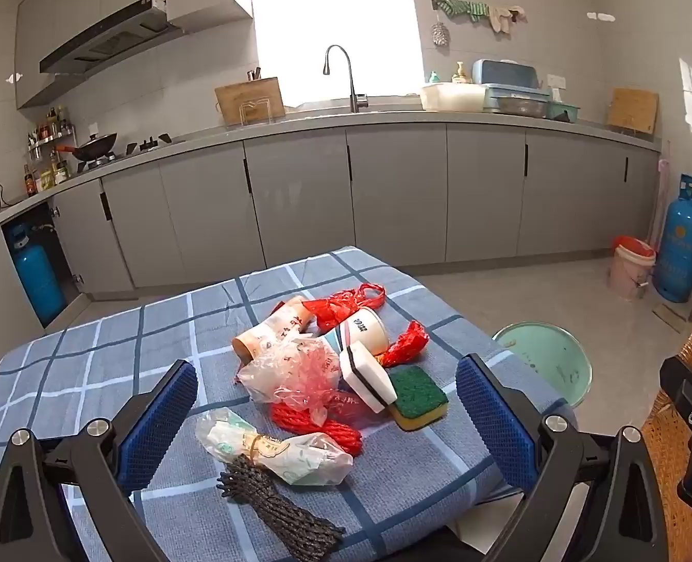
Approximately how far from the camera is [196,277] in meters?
1.487

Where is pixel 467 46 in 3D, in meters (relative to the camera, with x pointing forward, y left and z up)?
(1.406, -0.750, 1.368)

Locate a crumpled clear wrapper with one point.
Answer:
(276, 447)

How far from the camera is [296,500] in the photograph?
240mm

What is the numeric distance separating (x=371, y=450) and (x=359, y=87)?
177.9cm

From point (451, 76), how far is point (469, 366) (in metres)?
1.949

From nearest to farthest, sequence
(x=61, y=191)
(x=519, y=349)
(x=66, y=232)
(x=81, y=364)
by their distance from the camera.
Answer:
(x=81, y=364) → (x=519, y=349) → (x=61, y=191) → (x=66, y=232)

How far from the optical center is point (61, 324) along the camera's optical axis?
1.295 metres

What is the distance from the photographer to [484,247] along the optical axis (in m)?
1.449

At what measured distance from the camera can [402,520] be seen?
21.9 cm

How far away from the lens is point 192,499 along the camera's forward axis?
230 mm

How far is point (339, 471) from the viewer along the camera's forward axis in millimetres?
227

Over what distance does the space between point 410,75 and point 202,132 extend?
1271 mm

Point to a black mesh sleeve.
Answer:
(279, 514)

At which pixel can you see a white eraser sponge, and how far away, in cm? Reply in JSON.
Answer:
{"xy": [366, 375], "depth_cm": 28.7}

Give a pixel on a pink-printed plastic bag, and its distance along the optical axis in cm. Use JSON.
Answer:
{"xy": [291, 370], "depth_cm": 28.3}

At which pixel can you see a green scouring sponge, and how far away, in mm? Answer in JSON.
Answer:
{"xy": [418, 396], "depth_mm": 311}

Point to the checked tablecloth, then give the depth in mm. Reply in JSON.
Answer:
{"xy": [121, 344], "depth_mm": 446}

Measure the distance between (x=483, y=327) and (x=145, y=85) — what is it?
2301 millimetres

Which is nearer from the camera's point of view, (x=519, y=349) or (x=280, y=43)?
(x=519, y=349)

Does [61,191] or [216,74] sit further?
[216,74]

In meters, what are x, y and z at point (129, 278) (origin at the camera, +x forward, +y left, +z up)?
(1.473, 1.199, 0.002)

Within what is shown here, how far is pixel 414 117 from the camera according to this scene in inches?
44.93
